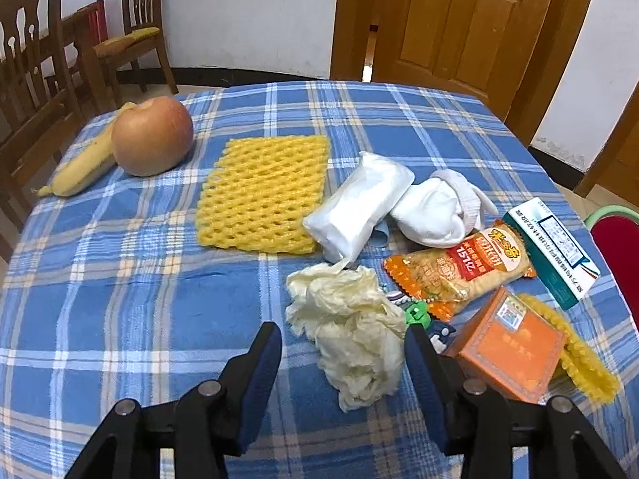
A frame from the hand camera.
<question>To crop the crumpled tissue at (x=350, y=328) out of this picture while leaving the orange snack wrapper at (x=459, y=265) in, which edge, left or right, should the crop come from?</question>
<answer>Left</answer>
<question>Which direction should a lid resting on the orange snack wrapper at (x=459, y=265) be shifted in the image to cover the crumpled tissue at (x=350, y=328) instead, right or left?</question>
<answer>Left</answer>
